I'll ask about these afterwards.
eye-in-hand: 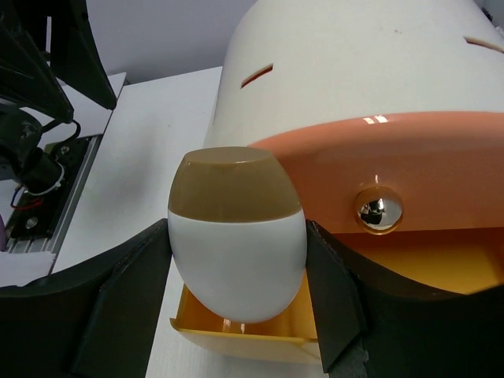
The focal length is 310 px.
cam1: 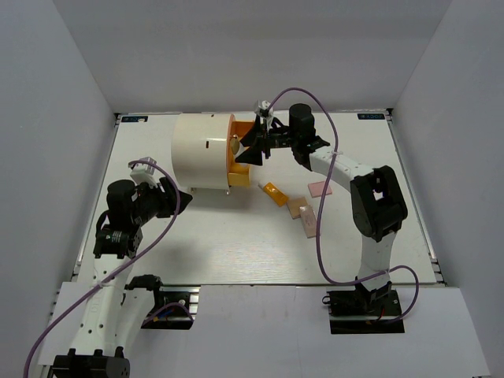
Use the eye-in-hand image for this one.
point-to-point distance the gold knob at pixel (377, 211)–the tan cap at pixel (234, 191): 7 cm
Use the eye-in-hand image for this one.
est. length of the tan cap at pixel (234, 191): 5 cm
